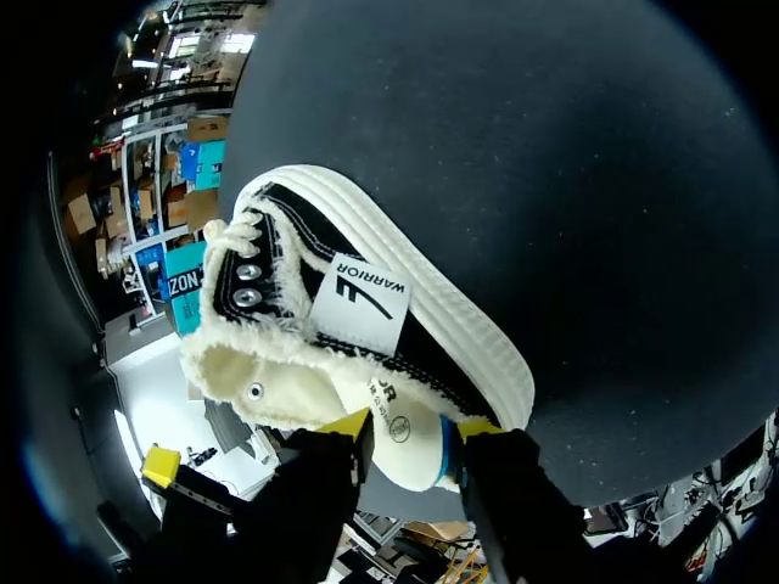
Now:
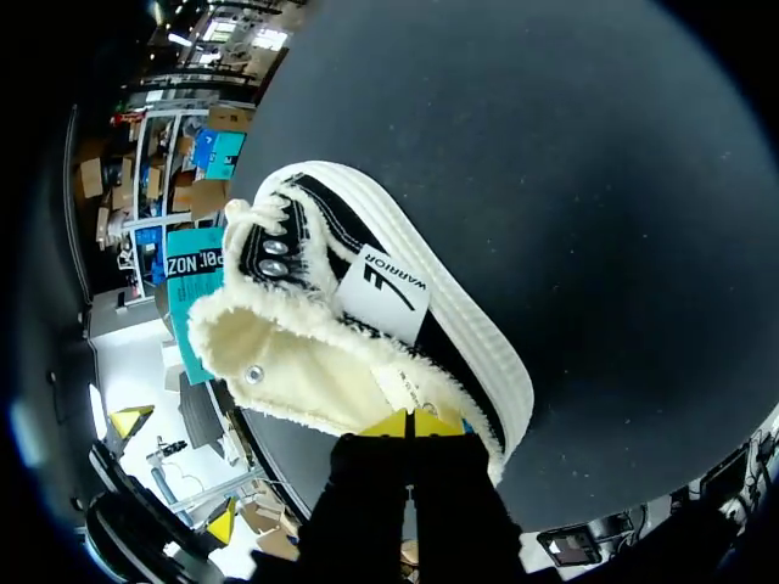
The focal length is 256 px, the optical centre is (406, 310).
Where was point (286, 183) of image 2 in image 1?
[256, 196]
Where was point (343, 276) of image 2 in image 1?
[316, 294]
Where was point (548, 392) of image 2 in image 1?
[547, 383]
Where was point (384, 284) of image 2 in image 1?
[357, 295]
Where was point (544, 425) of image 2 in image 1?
[547, 415]
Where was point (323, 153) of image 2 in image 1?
[293, 156]
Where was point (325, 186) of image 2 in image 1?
[294, 193]
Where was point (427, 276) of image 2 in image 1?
[407, 274]
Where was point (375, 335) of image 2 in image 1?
[351, 354]
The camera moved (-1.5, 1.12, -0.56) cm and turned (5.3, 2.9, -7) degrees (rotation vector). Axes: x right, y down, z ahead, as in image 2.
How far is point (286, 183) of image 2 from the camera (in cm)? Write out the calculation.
Same point in image 1: (256, 196)
Lens distortion: too large to triangulate
Depth ≈ 14.0 cm
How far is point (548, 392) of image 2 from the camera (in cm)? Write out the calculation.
Same point in image 1: (547, 383)
Lens distortion: too large to triangulate
Depth ≈ 11.1 cm
